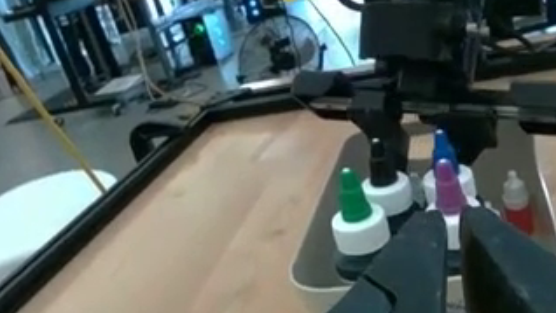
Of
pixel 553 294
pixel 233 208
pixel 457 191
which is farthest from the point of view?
pixel 233 208

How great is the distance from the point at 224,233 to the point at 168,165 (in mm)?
234

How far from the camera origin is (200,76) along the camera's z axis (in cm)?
469.8

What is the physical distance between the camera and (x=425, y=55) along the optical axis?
0.987 ft

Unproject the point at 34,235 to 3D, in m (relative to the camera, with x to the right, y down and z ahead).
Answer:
(-0.467, 0.152, 1.238)

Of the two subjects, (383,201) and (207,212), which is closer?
(383,201)

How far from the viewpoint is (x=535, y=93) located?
11.98 inches

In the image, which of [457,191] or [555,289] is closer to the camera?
[555,289]

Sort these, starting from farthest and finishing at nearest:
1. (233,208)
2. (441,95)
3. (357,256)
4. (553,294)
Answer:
(233,208) > (441,95) > (357,256) > (553,294)

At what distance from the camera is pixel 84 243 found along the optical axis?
0.600 meters

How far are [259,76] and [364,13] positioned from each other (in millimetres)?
3276

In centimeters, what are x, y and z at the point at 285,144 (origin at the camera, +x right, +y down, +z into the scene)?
(1.2, -1.5, 69.3)

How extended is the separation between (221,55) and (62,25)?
1179 mm

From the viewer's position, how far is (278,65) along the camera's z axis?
3.487 metres

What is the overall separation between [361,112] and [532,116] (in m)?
0.106

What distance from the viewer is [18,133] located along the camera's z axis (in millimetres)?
4874

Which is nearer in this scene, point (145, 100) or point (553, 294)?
point (553, 294)

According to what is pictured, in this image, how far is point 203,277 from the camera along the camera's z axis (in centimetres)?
47.8

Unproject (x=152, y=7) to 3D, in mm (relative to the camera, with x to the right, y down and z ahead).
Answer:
(-964, -1184, 4709)

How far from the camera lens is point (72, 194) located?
136.8 cm

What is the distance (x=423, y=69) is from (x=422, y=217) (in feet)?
0.850

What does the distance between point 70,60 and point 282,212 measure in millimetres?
4462

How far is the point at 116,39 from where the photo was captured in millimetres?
4853
